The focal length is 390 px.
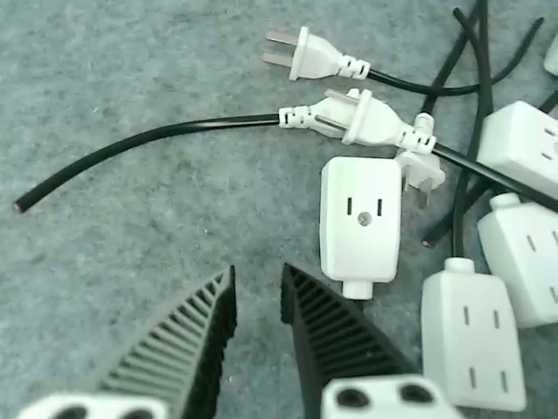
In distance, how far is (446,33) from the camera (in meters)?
0.23

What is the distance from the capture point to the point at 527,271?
0.16 meters

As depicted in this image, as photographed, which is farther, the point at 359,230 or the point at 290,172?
the point at 290,172

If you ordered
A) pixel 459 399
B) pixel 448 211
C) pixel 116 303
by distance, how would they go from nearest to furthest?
pixel 459 399 → pixel 116 303 → pixel 448 211

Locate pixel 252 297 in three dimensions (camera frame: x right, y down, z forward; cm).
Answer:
(-1.1, 3.7, 16.6)

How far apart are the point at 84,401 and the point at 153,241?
4.09 inches

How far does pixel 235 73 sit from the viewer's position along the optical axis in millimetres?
206

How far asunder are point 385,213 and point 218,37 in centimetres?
13.4

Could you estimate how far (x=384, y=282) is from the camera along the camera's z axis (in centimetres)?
17.1

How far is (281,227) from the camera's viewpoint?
17.7cm

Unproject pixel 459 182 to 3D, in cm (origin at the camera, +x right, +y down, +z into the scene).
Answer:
(8.3, -1.3, 18.0)

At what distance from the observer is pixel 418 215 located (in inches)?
7.23

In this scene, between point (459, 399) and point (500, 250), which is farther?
point (500, 250)

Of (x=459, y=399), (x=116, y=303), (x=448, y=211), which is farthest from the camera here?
(x=448, y=211)

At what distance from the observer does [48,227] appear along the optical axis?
17.1 cm

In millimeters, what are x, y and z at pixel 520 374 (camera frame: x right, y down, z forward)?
(87, 59, 142)

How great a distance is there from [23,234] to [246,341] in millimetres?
106

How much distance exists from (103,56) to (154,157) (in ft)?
0.22

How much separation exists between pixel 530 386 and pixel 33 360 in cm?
19.8

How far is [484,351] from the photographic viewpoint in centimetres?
14.4

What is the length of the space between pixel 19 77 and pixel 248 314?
165mm

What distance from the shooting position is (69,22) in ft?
0.70

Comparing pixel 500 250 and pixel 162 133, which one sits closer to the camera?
pixel 500 250
